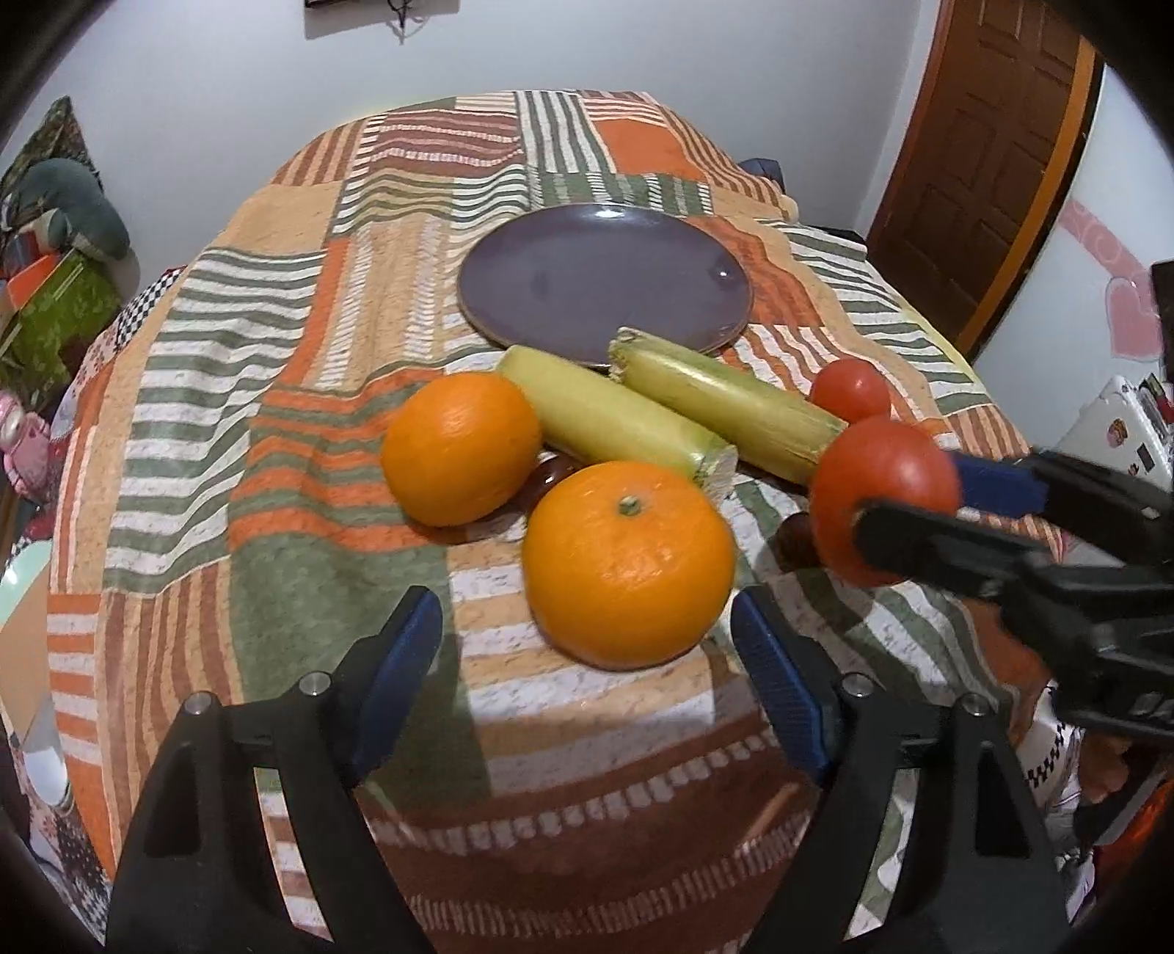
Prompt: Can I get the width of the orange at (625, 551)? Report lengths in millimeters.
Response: 62 millimeters

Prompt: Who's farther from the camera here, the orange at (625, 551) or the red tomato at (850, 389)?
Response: the red tomato

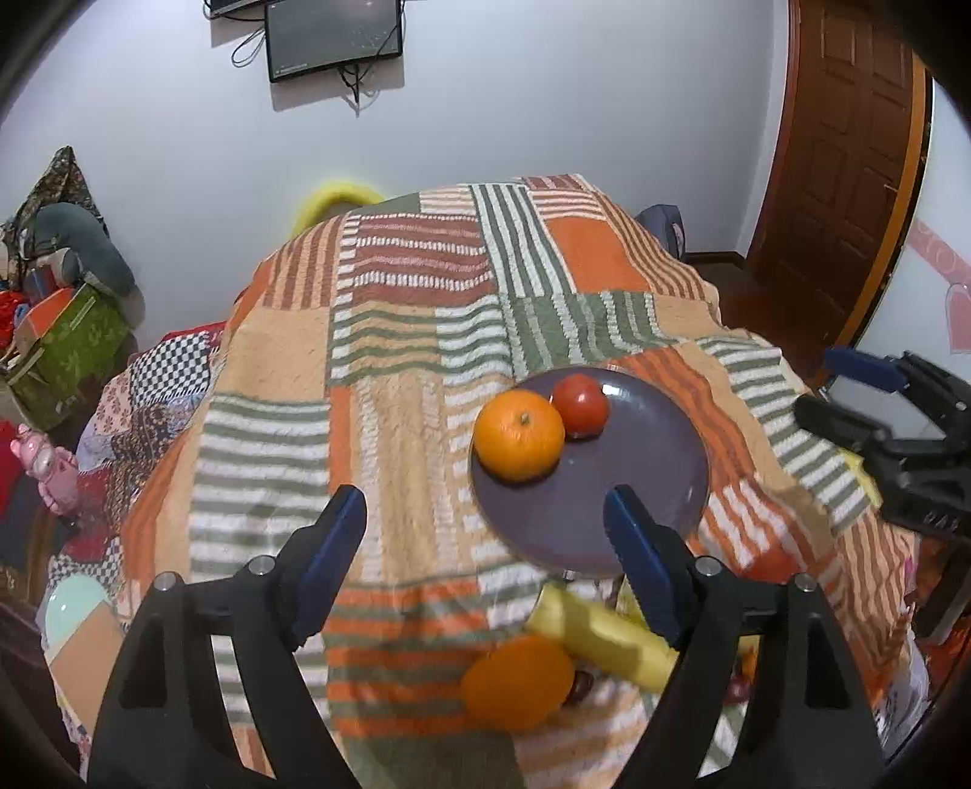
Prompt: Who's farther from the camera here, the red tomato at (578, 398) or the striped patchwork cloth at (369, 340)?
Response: the striped patchwork cloth

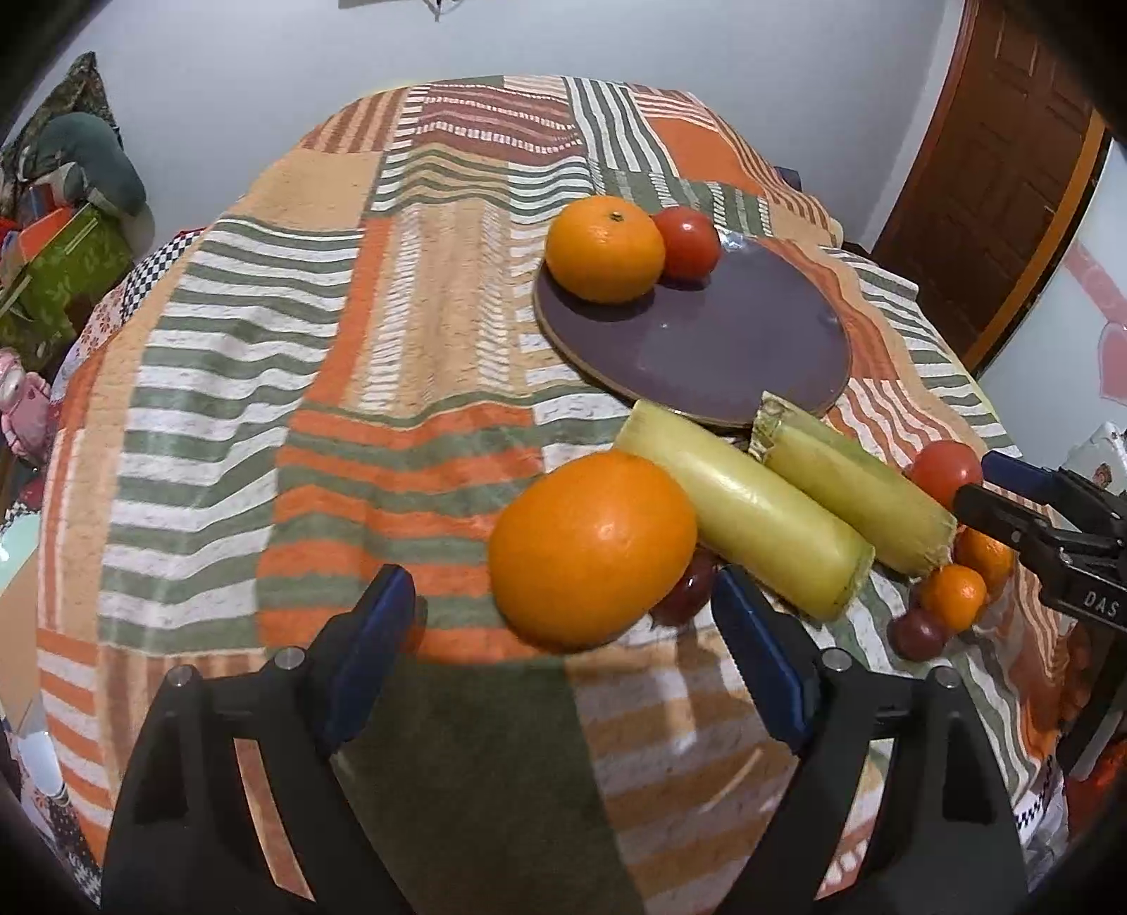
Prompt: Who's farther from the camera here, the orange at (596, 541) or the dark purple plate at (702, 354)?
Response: the dark purple plate

